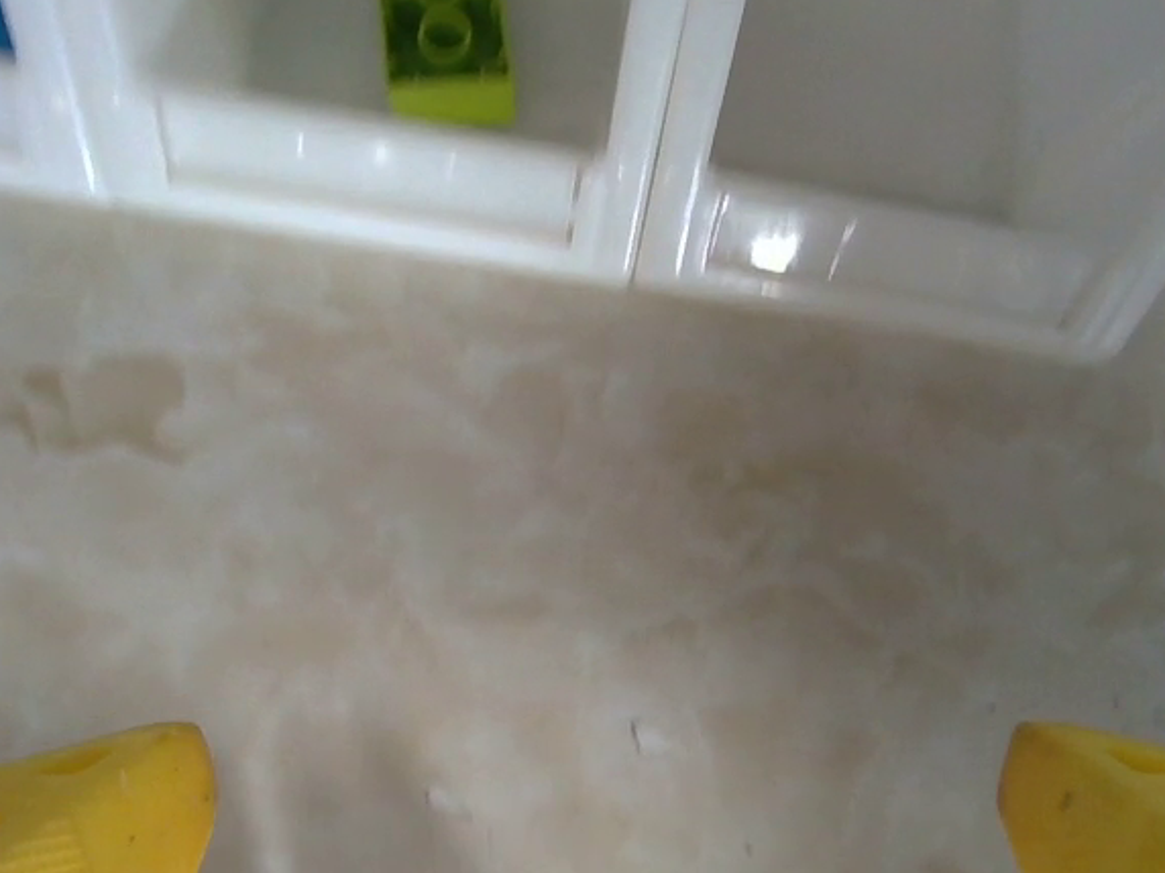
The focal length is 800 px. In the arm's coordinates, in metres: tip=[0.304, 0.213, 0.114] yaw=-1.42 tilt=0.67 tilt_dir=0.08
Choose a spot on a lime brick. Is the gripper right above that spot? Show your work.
Lime brick: at (445, 35)
Spot straight below the gripper: (580, 697)
Error right in the image ~ -0.037 m
Error up in the image ~ 0.165 m
Image right, in the arm's axes = (cos(yaw), sin(yaw)) = (cos(-1.42), sin(-1.42)) = (0.150, -0.989)
Image up, in the arm's axes = (-sin(yaw), cos(yaw)) = (0.989, 0.150)
Move = error right * image right + error up * image up = -0.037 * (0.150, -0.989) + 0.165 * (0.989, 0.150) = (0.158, 0.061) m
Target = tip + move = (0.304, 0.213) + (0.158, 0.061) = (0.462, 0.274) m
Distance to move = sqrt(0.158**2 + 0.061**2) = 0.169 m
Lined up (within 0.02 m)? 0.169 >= 0.02, so no
